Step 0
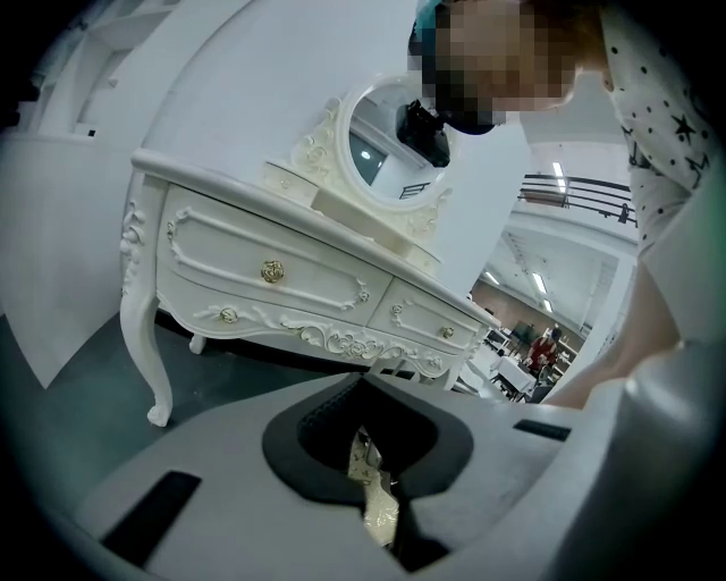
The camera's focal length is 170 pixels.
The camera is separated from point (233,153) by 40.9 cm.
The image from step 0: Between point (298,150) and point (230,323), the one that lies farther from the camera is point (298,150).
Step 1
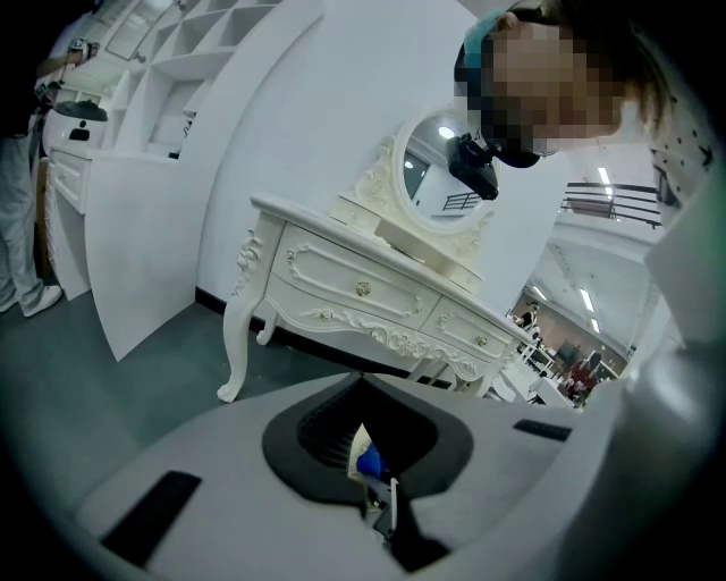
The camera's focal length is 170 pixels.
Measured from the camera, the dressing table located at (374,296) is 38.3 cm away.
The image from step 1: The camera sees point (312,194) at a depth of 66.0 cm.
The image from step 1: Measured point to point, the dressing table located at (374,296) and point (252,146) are 84.9 cm apart.
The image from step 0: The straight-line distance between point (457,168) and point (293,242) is 85.0 cm.
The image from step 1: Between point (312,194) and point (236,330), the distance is 59.8 cm.
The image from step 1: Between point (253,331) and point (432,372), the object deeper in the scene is point (432,372).
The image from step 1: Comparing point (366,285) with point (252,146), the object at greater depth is point (252,146).
